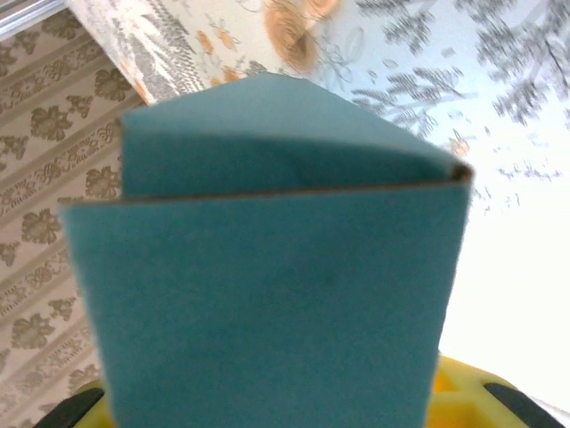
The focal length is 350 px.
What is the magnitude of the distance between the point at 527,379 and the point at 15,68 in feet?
2.83

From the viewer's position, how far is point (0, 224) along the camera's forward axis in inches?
24.48

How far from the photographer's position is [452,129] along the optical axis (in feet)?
0.51

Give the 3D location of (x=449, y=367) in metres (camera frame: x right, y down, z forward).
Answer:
(0.032, 0.031, 0.068)

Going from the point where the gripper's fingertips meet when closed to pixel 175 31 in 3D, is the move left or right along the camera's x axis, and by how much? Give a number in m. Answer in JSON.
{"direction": "left", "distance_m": 0.103}

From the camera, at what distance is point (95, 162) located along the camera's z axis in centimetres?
67.7

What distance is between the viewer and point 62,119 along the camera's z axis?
25.82 inches

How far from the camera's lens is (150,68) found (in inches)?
17.97

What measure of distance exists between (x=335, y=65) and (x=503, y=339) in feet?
0.71

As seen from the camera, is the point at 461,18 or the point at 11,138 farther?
the point at 11,138

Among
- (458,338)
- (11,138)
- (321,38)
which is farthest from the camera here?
(11,138)

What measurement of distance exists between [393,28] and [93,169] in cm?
68.1

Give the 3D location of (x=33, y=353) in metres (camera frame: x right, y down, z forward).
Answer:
(-0.474, 0.260, 0.640)

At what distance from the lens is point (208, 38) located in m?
0.27

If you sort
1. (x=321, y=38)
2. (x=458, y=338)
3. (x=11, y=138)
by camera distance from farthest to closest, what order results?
1. (x=11, y=138)
2. (x=458, y=338)
3. (x=321, y=38)

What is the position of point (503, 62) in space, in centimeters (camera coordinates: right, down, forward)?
(7.5, -5.2, 11.9)

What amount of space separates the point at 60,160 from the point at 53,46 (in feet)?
0.70

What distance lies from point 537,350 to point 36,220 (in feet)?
2.50

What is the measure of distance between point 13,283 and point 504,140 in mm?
783

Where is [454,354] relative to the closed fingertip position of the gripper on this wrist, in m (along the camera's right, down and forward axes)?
(0.156, 0.097, 0.232)

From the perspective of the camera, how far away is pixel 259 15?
0.20m

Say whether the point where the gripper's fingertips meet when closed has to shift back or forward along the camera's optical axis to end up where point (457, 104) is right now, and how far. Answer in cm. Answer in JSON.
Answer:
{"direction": "forward", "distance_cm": 5.1}

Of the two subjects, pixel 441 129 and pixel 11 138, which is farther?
pixel 11 138

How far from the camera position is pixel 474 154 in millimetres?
154

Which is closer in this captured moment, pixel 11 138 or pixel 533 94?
pixel 533 94

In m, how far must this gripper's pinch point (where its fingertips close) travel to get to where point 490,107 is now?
0.12

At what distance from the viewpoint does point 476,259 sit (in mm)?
204
